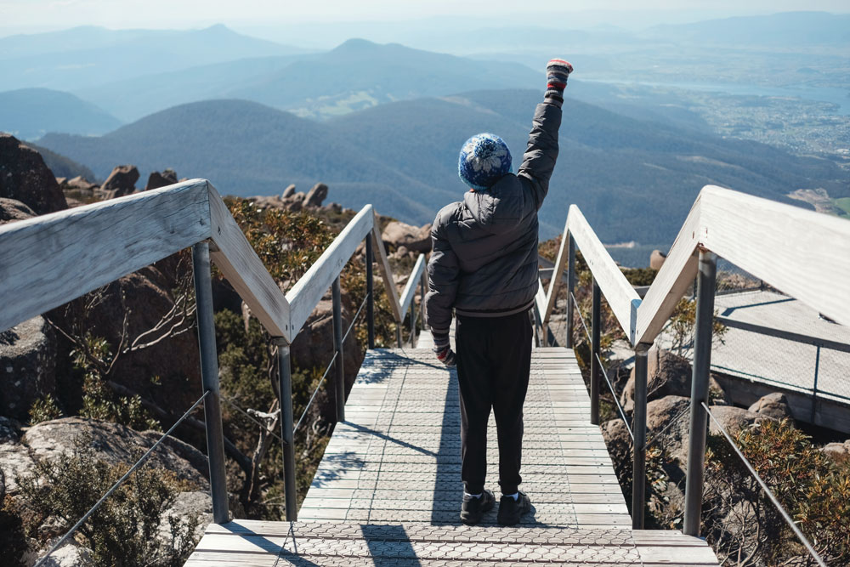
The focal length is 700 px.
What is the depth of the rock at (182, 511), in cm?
370.9
